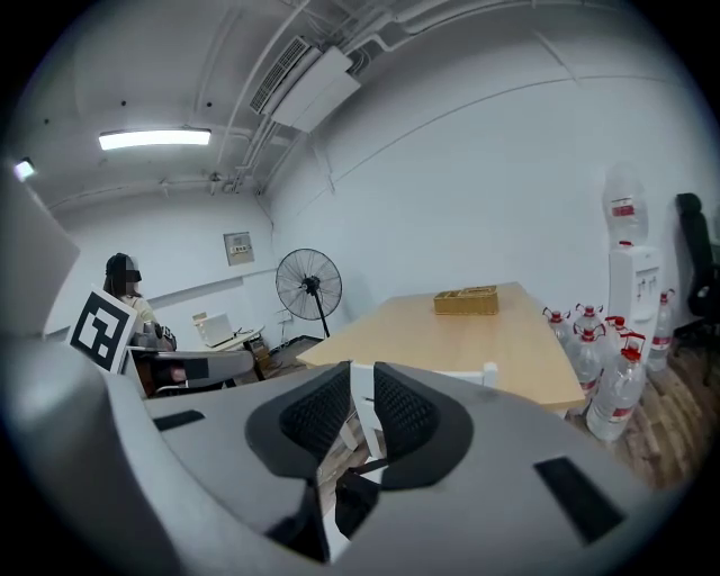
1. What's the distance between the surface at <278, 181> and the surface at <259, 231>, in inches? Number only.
42
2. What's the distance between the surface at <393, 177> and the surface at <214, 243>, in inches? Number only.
126
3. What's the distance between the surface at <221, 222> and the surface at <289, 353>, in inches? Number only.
111
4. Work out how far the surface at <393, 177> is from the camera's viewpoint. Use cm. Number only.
152
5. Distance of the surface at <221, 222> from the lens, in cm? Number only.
265
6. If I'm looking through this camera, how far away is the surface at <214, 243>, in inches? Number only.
101
